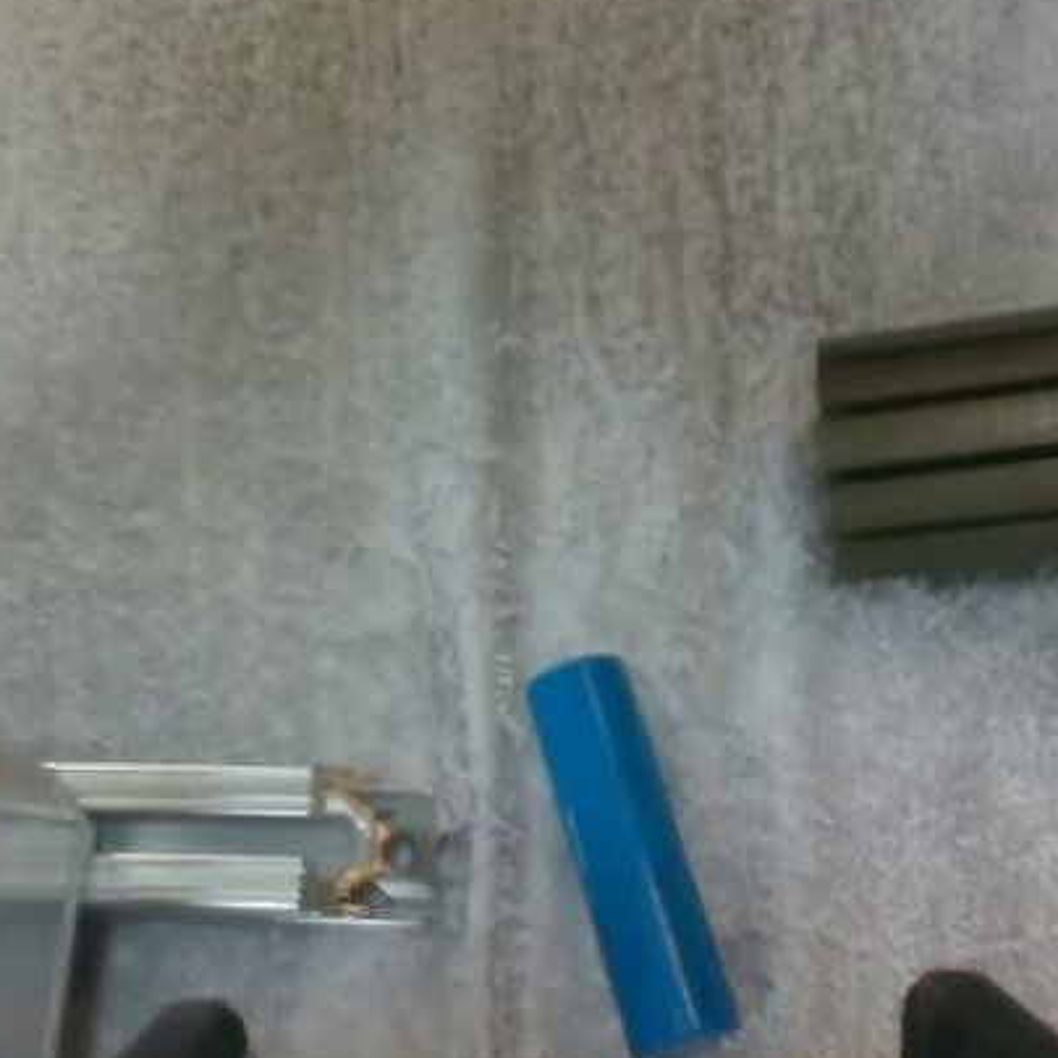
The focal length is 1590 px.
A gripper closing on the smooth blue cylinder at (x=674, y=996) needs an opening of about 2 centimeters.
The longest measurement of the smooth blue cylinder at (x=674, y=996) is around 7 centimeters.
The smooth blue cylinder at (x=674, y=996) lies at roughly 25 centimeters from the camera.
